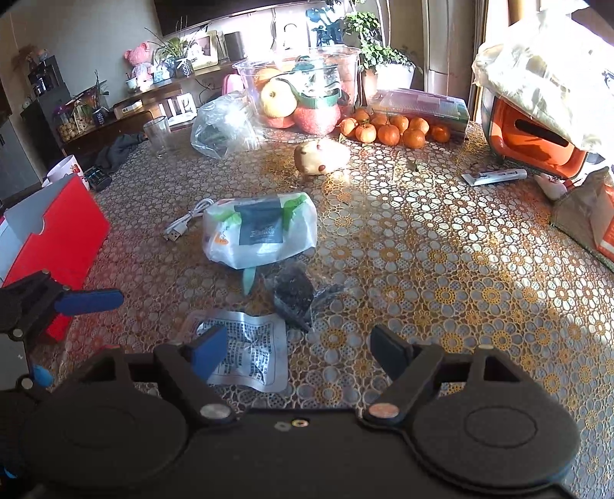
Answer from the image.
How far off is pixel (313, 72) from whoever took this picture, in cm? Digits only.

40.2

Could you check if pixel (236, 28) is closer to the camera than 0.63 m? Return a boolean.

false

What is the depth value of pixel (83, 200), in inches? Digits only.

12.4

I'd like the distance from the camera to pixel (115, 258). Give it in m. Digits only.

0.332

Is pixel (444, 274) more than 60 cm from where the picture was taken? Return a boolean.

false

